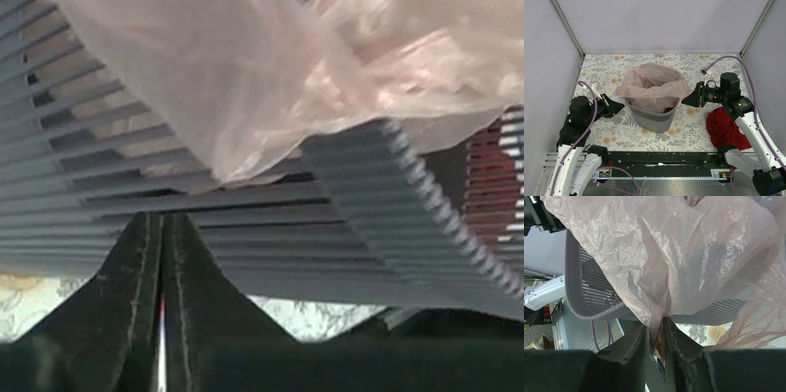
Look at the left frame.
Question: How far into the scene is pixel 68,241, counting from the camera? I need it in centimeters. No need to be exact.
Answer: 23

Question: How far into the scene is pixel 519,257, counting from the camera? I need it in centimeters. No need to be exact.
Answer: 30

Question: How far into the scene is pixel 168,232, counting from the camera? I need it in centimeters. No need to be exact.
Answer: 13

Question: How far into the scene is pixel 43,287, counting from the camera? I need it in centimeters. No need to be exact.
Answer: 41

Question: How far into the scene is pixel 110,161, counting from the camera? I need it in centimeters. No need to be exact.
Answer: 19

